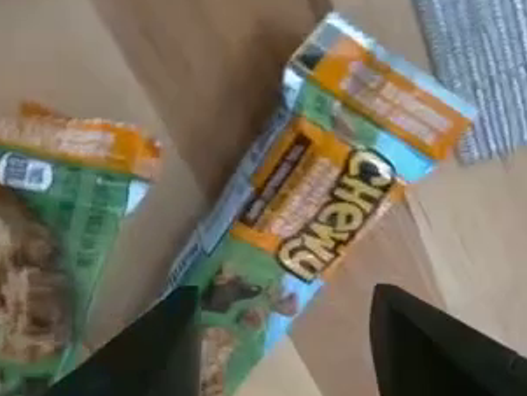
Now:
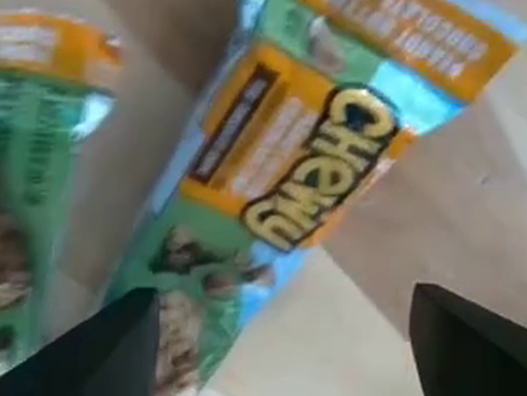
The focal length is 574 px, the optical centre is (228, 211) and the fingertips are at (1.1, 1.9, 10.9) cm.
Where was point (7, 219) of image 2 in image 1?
[61, 278]
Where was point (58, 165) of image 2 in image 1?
[105, 235]
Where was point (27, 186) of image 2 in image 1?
[80, 251]
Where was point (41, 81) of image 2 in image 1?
[97, 171]
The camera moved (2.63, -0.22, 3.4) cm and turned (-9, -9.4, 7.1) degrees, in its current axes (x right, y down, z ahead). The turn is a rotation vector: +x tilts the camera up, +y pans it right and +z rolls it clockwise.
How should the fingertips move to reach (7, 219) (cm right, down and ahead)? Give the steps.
Same point in image 1: (61, 278)
Lens distortion: small
Without the rotation = (61, 278) rotated by (9, 9.4, -7.1) degrees = (164, 200)
Disparity in x = 164 − 7 = 157 px
Pixels from centre = 164 − 228 = -64 px
Depth = (focal length × move right − pixels from centre × move ahead) ÷ disparity = (574 × 2.63 − (-64) × 3.4) ÷ 157 = (1509.62 − (-217.6)) ÷ 157 = 1727.22 ÷ 157 = 11.0 cm
Right of the camera = (x − centre x) × depth ÷ focal length = (7 − 228) × 11.0 ÷ 574 = -4.2 cm
Down from the camera = (y − centre y) × depth ÷ focal length = (219 − 211) × 11.0 ÷ 574 = 0.2 cm
Offset = (right, down, depth) − fingertips = (-4.2, 0.2, 11.0) − (1.1, 1.9, 10.9) = (-5.3, -1.7, 0.1) cm
Would the fingertips close on that exact spot? no
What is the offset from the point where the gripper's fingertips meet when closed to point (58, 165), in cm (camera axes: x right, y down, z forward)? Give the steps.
Same point in image 1: (105, 235)
Lens distortion: small
Without the rotation = (105, 235) rotated by (9, 9.4, -7.1) degrees = (199, 154)
Disparity in x = 199 − 58 = 141 px
Pixels from centre = 199 − 228 = -29 px
Depth = (focal length × move right − pixels from centre × move ahead) ÷ disparity = (574 × 2.63 − (-29) × 3.4) ÷ 141 = (1509.62 − (-98.6)) ÷ 141 = 1608.22 ÷ 141 = 11.4 cm
Right of the camera = (x − centre x) × depth ÷ focal length = (58 − 228) × 11.4 ÷ 574 = -3.4 cm
Down from the camera = (y − centre y) × depth ÷ focal length = (165 − 211) × 11.4 ÷ 574 = -0.9 cm
Offset = (right, down, depth) − fingertips = (-3.4, -0.9, 11.4) − (1.1, 1.9, 10.9) = (-4.5, -2.8, 0.5) cm
Would the fingertips close on that exact spot? no
